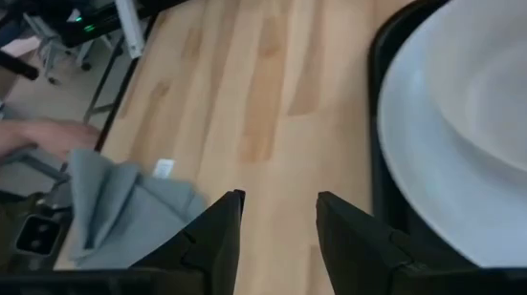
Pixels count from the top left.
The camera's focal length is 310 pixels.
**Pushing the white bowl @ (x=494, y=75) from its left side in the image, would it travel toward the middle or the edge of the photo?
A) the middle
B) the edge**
B

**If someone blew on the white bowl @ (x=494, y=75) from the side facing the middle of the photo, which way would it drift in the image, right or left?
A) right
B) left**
A

